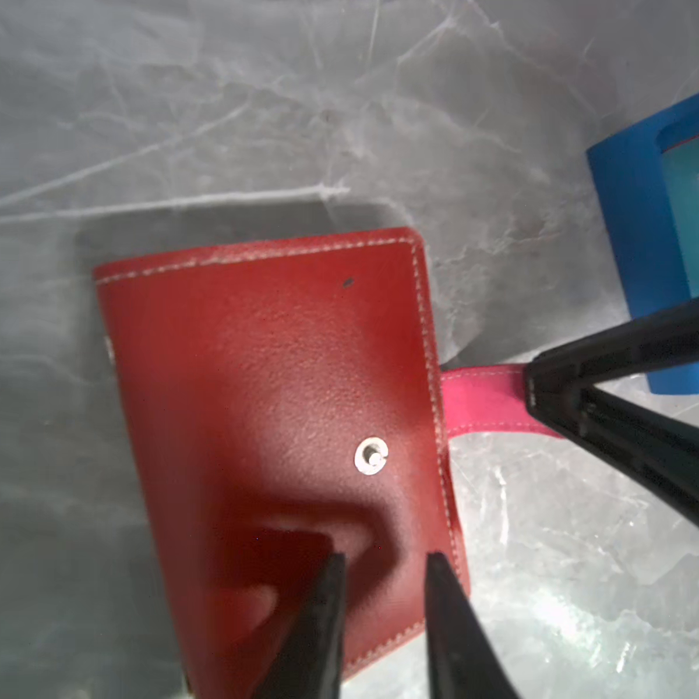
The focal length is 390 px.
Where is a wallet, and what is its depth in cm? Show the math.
Pixel: (275, 394)
Edges: (299, 238), (394, 650)
Span in the image = √((394 - 299)² + (650 - 238)²) = 423 px
Real span ≈ 9.9 cm
Depth = focal length · real span / span in the image = 390 · 9.9 / 423 = 9.1 cm
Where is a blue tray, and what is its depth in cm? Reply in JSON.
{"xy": [632, 230], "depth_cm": 15.7}
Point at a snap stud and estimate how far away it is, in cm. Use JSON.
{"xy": [371, 455], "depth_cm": 9.8}
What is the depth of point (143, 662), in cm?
9.3
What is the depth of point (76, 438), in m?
0.088
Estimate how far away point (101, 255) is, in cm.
9.1
